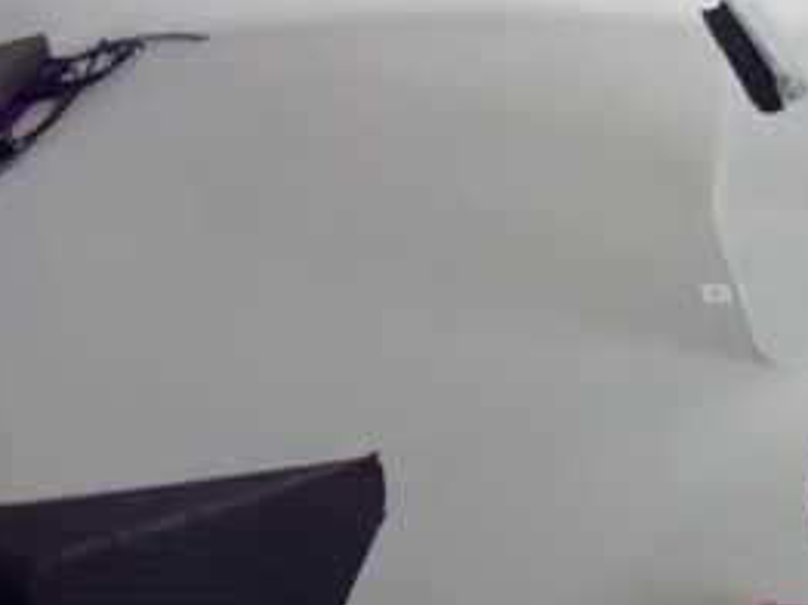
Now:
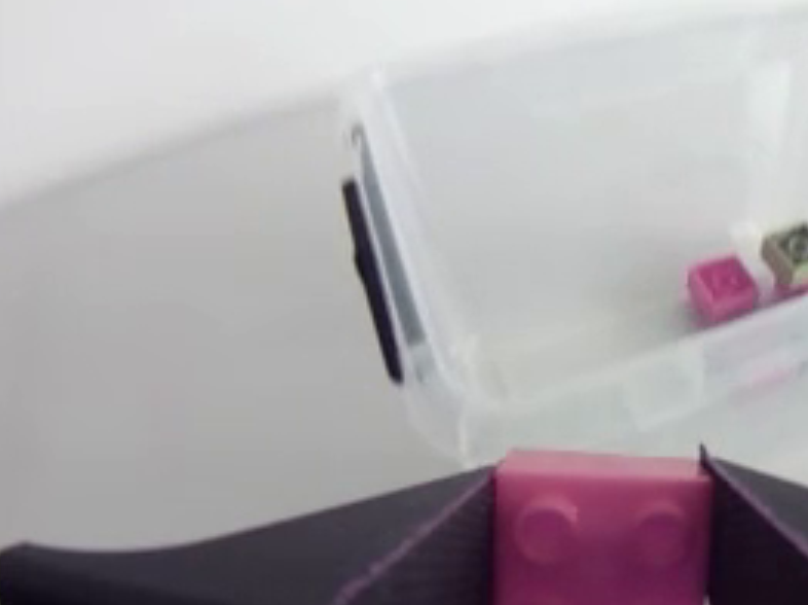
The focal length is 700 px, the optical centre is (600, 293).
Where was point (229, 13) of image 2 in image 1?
out of view
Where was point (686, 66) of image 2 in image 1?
out of view
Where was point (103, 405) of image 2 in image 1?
[362, 180]
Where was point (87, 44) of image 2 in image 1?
out of view
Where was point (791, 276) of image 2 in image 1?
out of view
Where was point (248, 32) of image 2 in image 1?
out of view
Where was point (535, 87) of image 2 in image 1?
out of view
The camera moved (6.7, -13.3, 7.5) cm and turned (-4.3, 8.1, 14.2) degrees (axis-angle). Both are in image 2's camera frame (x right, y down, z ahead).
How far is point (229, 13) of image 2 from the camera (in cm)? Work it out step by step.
Same point in image 1: out of view, so can't triangulate
Depth by eye: about 47.8 cm
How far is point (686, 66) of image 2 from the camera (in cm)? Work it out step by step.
Same point in image 1: out of view, so can't triangulate
Depth by eye: about 32.6 cm
